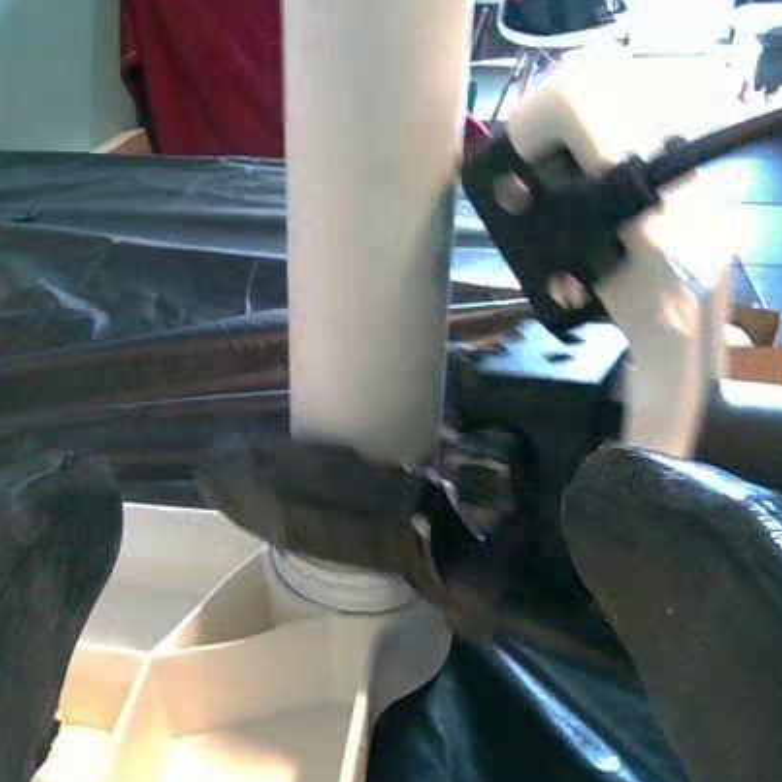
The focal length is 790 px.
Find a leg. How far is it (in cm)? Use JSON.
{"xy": [371, 189], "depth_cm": 13.9}
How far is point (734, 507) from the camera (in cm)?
7.3
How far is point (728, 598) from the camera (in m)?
0.071
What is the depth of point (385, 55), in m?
0.129
